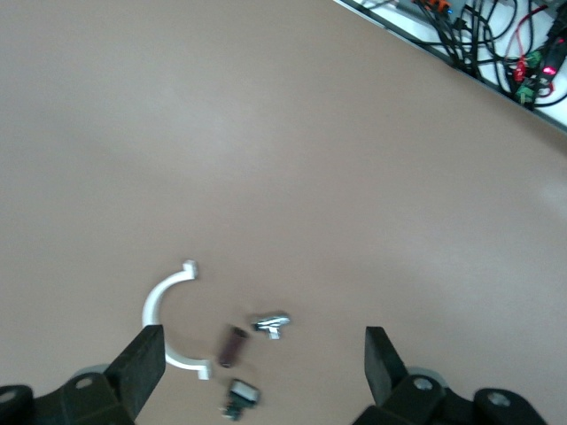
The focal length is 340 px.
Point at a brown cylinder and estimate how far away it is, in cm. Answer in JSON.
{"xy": [236, 338], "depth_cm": 56.7}
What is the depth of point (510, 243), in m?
0.56
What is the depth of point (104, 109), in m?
0.58
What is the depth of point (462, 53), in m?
0.54
